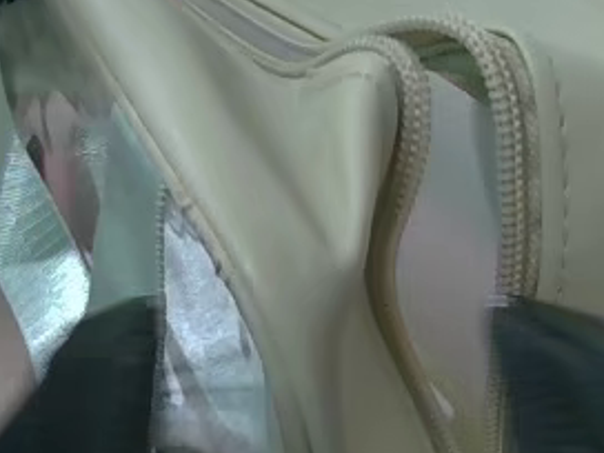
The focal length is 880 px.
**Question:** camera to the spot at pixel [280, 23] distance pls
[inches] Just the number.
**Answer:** 5.7

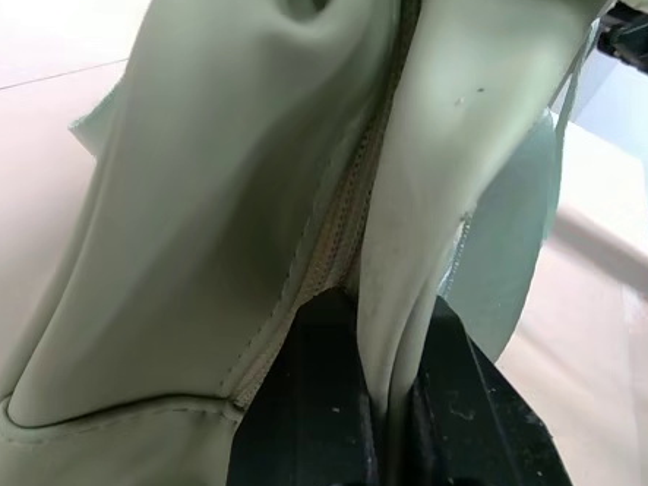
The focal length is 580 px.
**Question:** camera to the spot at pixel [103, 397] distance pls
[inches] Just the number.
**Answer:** 3.5

